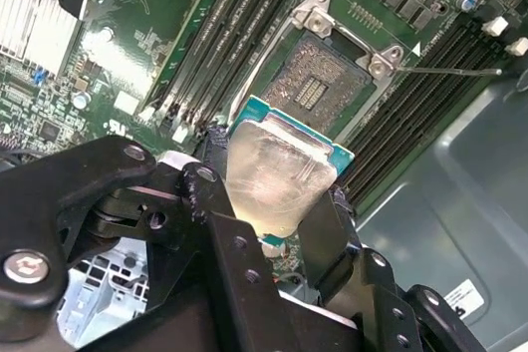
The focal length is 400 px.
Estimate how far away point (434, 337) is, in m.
0.103
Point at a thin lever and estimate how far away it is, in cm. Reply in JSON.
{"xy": [446, 71], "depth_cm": 23.8}
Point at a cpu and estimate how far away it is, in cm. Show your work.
Location: (277, 165)
Edge pixels: (228, 144), (316, 201)
Size in pixels = √((316 − 228)² + (201 − 144)²) = 105 px
True size ≈ 4.1 cm
Distance = focal length × true size ÷ size in pixels = 400 × 4.1 ÷ 105 = 15.6 cm
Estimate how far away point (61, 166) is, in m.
0.085
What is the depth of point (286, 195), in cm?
15.1
